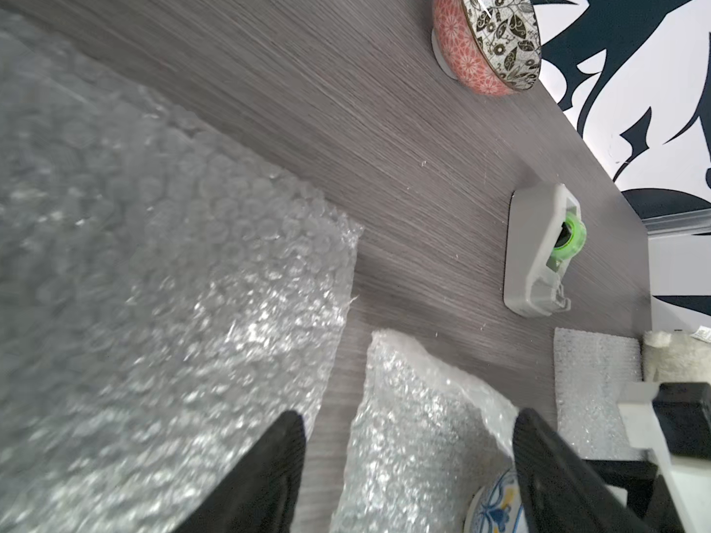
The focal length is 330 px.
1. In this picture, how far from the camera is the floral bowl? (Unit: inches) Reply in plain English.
Depth: 11.9 inches.
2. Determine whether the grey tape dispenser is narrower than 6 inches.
Yes.
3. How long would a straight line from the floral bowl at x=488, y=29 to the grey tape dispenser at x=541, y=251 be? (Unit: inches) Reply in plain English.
~7.8 inches
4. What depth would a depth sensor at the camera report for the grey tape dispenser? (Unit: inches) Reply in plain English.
11.7 inches, roughly.
